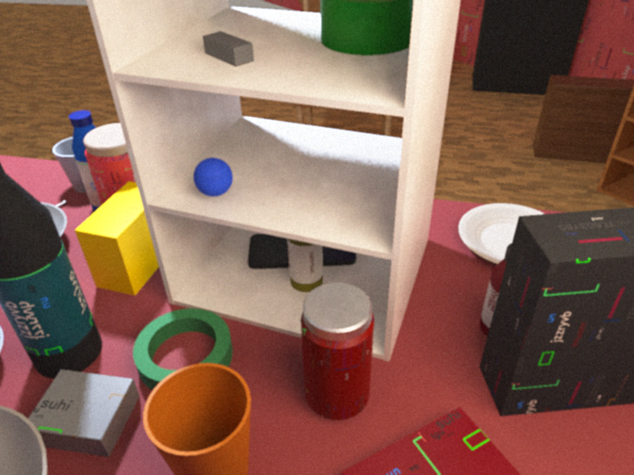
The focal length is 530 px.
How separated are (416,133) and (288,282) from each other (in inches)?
12.19

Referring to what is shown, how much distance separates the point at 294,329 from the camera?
2.058 ft

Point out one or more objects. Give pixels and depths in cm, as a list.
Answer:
- cup [201,420]: 49.4 cm
- block [119,243]: 63.6 cm
- ball [212,176]: 55.9 cm
- bottle [21,253]: 48.4 cm

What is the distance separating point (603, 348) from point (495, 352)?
0.317 feet

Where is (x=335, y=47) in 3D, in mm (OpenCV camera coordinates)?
(18, -186, 518)

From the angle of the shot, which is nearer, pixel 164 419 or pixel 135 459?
pixel 164 419

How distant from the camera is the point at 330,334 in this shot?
45.8 cm

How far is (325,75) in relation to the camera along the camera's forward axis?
1.541 feet

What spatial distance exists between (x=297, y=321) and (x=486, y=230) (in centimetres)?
32.5

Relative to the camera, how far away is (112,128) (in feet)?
2.46

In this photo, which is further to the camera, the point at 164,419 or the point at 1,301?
the point at 1,301

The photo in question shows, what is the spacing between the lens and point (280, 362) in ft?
1.96

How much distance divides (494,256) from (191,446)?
0.46 m

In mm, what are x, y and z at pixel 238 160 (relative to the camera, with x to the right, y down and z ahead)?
(-97, -95, 652)

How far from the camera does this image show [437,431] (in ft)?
1.65

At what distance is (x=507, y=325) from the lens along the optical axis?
1.648 ft

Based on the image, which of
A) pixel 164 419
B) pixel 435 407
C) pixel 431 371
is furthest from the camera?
pixel 431 371

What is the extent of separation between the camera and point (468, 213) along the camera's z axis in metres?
0.79
